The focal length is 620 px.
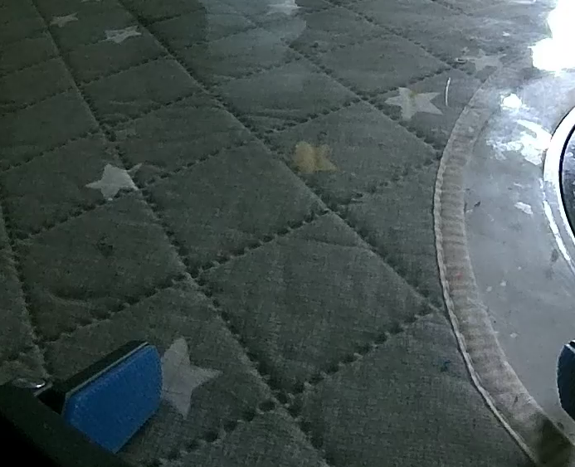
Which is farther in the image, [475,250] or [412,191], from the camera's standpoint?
[412,191]

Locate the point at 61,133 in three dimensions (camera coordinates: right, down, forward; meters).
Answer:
(-0.109, -0.046, 0.282)

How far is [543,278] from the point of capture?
18.8cm

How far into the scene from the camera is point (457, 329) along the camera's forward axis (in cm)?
17.5

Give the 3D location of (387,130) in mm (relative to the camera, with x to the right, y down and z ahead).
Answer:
(43, -44, 261)

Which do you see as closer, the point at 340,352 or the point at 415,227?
the point at 340,352

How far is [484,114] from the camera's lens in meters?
0.259

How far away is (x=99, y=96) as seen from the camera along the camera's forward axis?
0.308 metres

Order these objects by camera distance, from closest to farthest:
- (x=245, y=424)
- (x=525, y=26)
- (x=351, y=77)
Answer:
1. (x=245, y=424)
2. (x=351, y=77)
3. (x=525, y=26)

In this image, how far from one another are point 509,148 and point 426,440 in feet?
0.451

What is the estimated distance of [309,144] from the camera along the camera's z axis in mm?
256

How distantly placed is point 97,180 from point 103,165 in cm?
1.1

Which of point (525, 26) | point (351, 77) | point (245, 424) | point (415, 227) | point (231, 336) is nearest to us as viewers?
point (245, 424)

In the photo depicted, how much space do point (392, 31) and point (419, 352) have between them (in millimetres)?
231

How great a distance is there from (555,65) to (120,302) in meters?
0.241

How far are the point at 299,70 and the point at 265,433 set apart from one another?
0.205m

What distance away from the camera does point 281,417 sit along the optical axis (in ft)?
0.520

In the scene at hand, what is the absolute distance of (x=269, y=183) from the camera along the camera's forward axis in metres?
0.238

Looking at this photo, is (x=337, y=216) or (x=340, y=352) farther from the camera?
(x=337, y=216)

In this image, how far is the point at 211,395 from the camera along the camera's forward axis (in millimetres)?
166

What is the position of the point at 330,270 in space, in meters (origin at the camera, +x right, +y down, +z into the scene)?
(0.014, 0.012, 0.199)

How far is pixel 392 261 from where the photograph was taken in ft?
0.656

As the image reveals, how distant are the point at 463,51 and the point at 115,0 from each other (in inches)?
10.34
